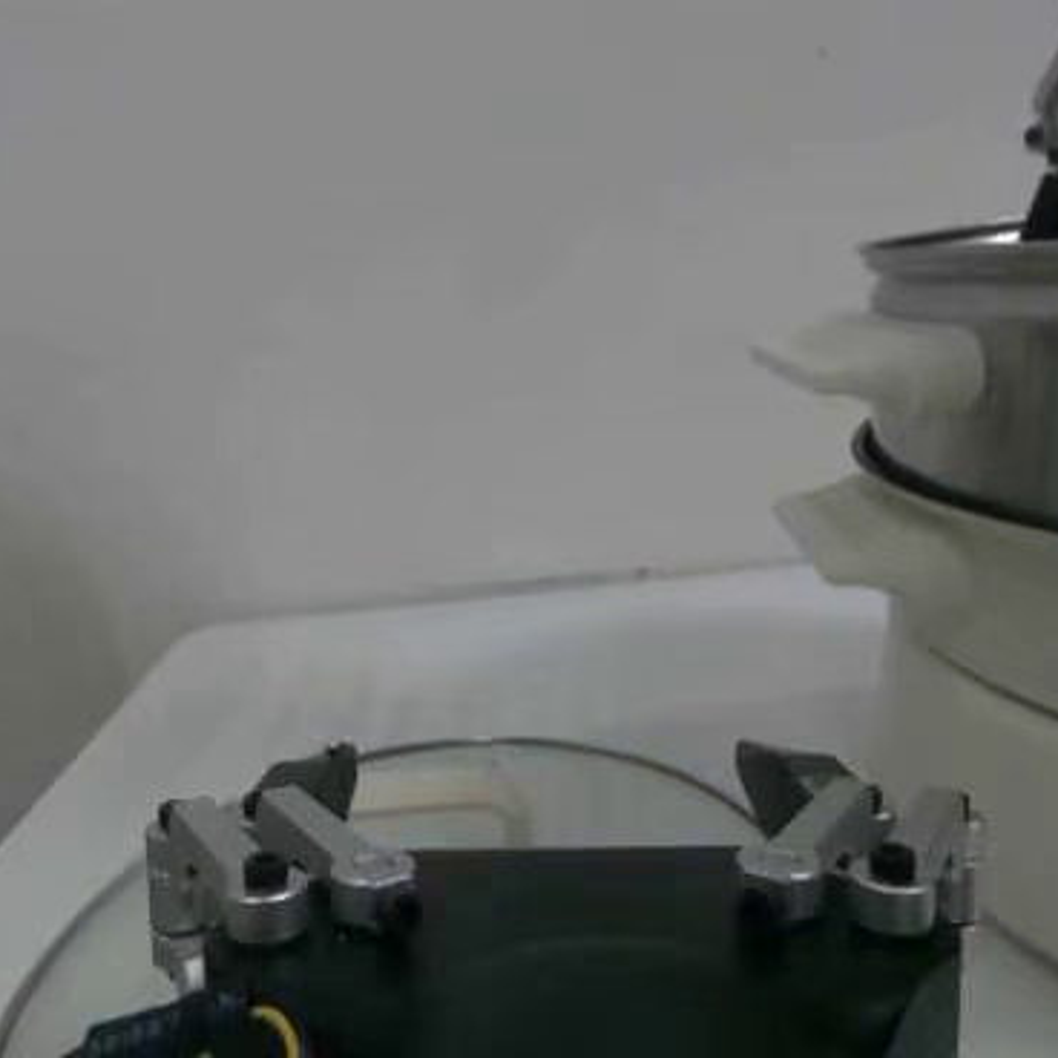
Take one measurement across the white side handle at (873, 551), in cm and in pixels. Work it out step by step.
Physical size: about 3.0 cm
Edges: (853, 585), (902, 504)
Size in the image = sqrt((902 - 853)^2 + (585 - 504)^2) = 95 px
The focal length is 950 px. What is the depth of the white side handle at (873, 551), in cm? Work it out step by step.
Distance = focal length * physical size / size in the image = 950 * 3.0 / 95 = 30.0 cm
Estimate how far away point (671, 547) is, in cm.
67.6
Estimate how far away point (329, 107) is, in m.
0.604
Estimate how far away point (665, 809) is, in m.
0.398
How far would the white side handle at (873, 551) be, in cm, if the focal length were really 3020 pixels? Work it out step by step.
Distance = focal length * physical size / size in the image = 3020 * 3.0 / 95 = 95.4 cm
